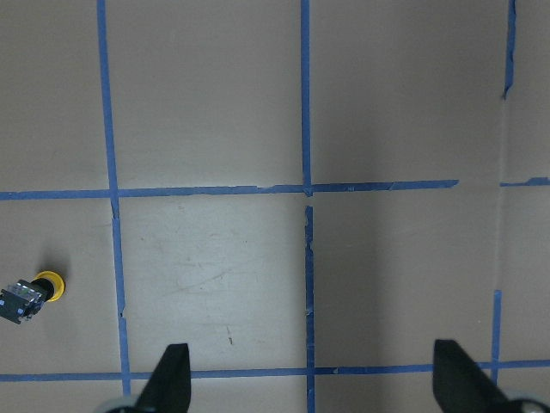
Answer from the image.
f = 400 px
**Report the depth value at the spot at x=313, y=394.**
It's about 20.7 inches away.

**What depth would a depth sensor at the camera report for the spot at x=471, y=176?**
The depth is 19.5 inches.

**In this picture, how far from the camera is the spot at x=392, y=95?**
It's roughly 19.0 inches from the lens.

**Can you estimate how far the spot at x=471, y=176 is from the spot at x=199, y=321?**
Best guess: 15.3 inches.

